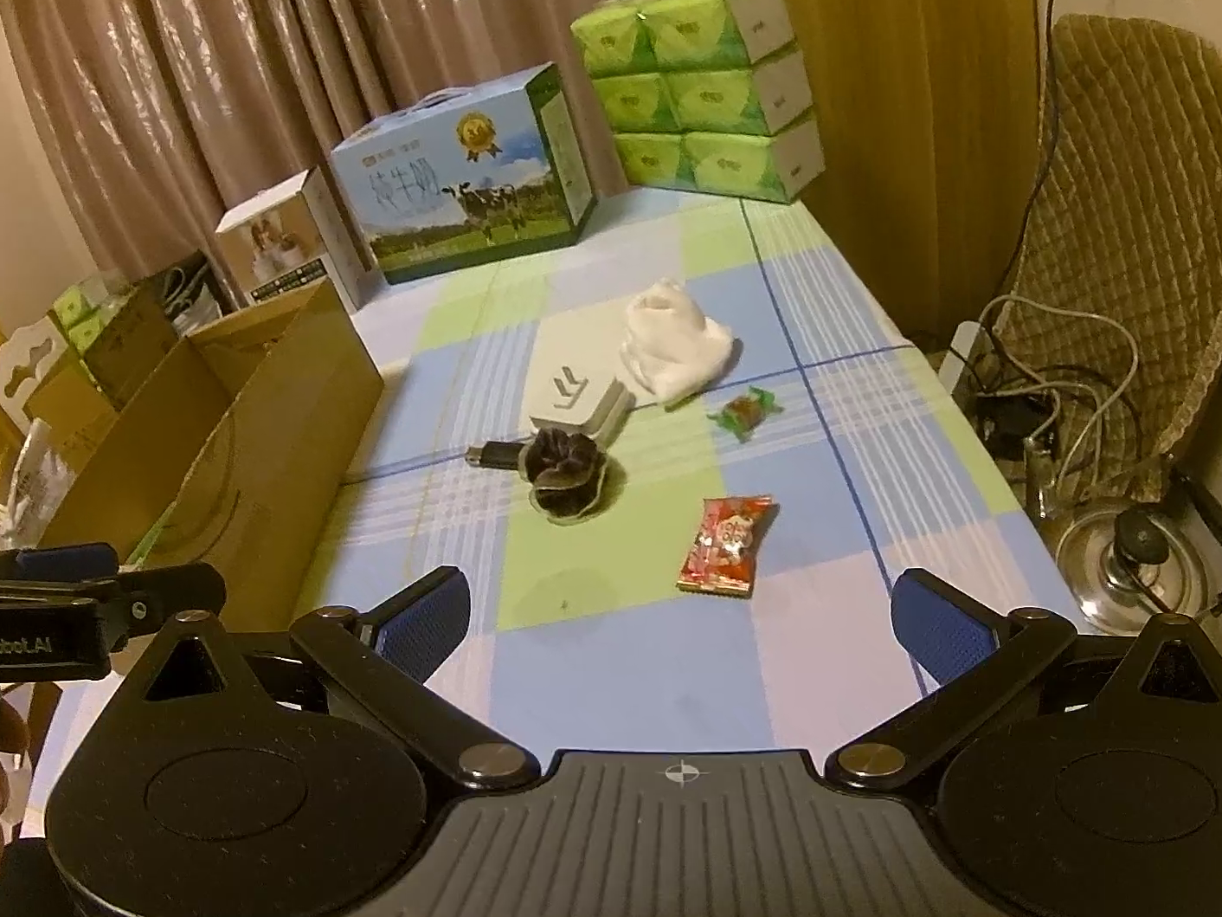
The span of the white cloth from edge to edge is 8.7 centimetres.
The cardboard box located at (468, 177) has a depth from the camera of 68.5 centimetres.
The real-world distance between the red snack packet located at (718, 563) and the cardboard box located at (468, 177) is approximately 55.6 centimetres.
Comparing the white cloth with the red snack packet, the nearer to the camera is the red snack packet.
